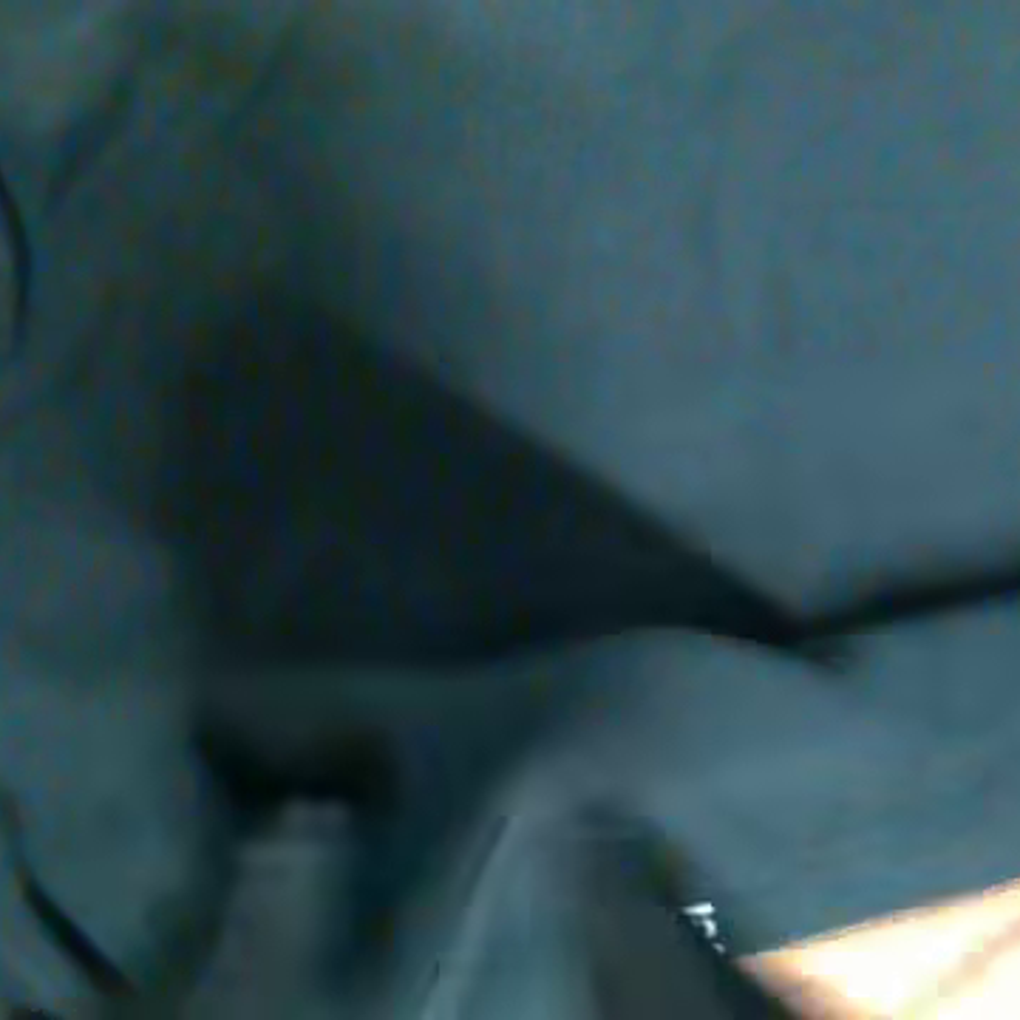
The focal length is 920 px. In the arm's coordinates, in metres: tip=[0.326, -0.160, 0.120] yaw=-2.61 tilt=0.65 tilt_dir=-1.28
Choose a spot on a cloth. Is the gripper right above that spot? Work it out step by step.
Cloth: at (505, 415)
Where the gripper would land: (347, 747)
Offset right in the picture: about 0.036 m
Offset up in the picture: about 0.079 m
Picture right, in the arm's axes = (cos(yaw), sin(yaw)) = (cos(-2.61), sin(-2.61)) = (-0.862, -0.507)
Picture up, in the arm's axes = (-sin(yaw), cos(yaw)) = (0.507, -0.862)
Move = offset right * picture right + offset up * picture up = 0.036 * (-0.862, -0.507) + 0.079 * (0.507, -0.862) = (0.009, -0.086) m
New position = tip + move = (0.326, -0.160) + (0.009, -0.086) = (0.335, -0.246) m
Distance to move = sqrt(0.009^2 + (-0.086)^2) = 0.086 m
Lined up (within 0.02 m)? 0.086 >= 0.02, so no
